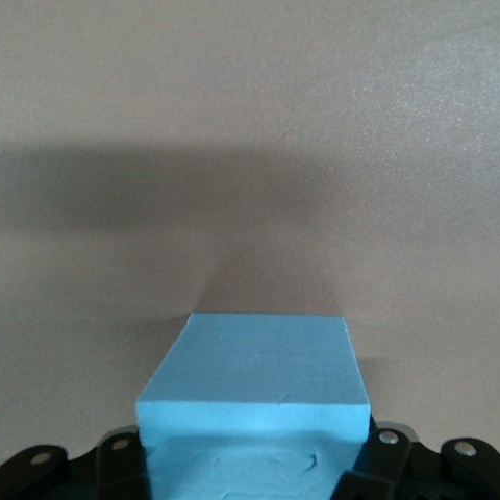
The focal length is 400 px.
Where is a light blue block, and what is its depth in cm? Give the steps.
Position in the image: (252, 410)
Opposite edges: (136, 406), (369, 406)
Size in the image = 369 - 136 = 233 px
True size ~ 6.2 cm
Distance = focal length * true size / size in the image = 400 * 6.2 / 233 = 10.6 cm
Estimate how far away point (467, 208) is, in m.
0.147
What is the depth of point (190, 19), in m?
0.132
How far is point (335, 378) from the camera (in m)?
0.119
